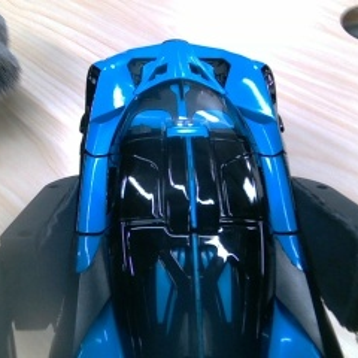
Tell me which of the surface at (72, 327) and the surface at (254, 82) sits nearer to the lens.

The surface at (72, 327).

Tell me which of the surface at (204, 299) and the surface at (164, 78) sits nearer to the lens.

The surface at (204, 299).

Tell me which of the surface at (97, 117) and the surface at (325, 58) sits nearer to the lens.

The surface at (97, 117).

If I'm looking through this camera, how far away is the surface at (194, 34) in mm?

275 millimeters.

